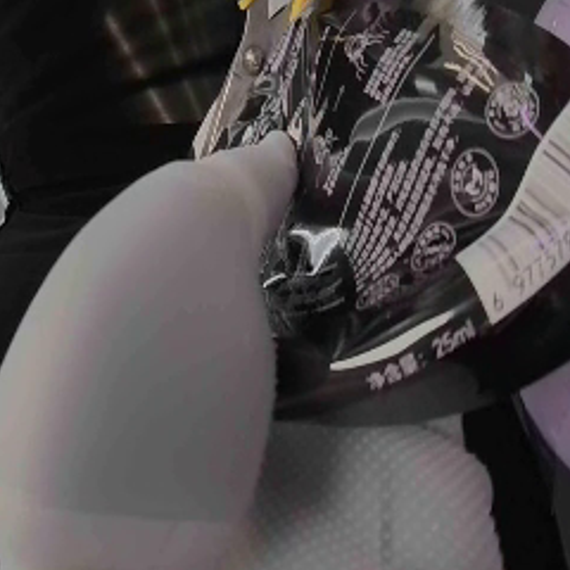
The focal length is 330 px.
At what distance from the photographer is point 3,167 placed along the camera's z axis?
1066 millimetres

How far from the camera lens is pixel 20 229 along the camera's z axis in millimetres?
1066

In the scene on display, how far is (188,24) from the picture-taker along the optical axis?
88.1cm

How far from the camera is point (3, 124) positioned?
0.959 metres

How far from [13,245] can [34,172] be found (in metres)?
0.306

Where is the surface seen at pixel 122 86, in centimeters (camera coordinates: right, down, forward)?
(-57.9, -57.6, 96.3)

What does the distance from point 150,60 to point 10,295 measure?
84.0 cm

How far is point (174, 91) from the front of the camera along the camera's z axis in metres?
1.003

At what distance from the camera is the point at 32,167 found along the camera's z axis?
1085 millimetres

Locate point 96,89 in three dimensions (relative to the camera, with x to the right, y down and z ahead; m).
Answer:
(-0.690, -0.580, 0.952)

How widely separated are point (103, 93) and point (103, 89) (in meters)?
0.015

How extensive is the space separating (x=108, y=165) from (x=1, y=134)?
572 mm

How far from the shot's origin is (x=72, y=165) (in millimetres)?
1105

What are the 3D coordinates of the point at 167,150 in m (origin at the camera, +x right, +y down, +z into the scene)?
(-0.445, -0.410, 1.120)

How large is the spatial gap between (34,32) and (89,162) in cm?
49.1

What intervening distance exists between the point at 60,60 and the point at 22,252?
0.635 m

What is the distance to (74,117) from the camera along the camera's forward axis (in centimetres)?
99.6

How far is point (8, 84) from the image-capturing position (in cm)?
87.0
